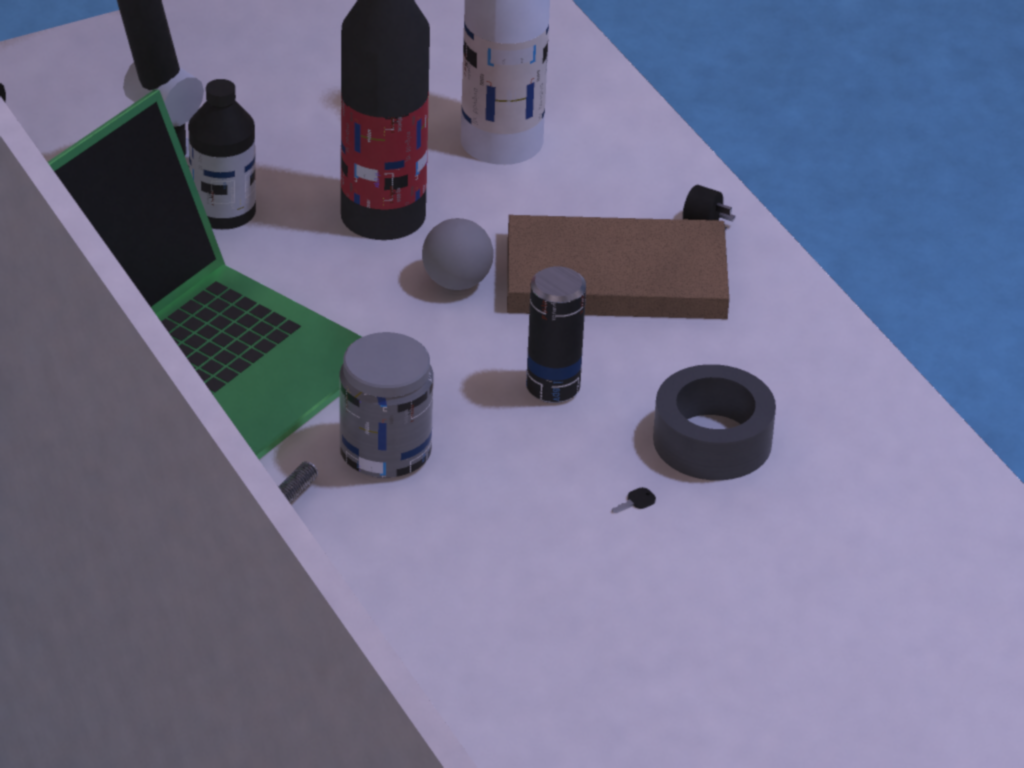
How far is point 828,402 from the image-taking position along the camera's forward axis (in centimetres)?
361.0

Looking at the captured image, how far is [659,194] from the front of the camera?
151.80 inches

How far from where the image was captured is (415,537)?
3.444 metres

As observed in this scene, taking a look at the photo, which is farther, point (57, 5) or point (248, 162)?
point (57, 5)

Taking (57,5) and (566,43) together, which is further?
(57,5)

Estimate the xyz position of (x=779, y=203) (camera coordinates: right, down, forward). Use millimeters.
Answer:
(364, -246, 5034)

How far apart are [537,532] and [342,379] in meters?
0.232

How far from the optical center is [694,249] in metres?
3.742

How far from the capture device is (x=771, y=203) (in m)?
5.033

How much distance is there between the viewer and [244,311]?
366.8 cm

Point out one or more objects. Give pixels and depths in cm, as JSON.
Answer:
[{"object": "box", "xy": [624, 264], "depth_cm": 372.0}, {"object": "ball", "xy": [457, 254], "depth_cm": 367.5}]

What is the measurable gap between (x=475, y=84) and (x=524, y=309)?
278 millimetres

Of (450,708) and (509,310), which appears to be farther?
(509,310)

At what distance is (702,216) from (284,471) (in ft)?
1.825

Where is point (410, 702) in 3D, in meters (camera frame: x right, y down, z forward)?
(-0.068, 0.214, 2.486)

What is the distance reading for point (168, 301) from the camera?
3672mm

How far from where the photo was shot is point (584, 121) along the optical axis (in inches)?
155.47

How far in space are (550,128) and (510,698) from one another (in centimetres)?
85.3
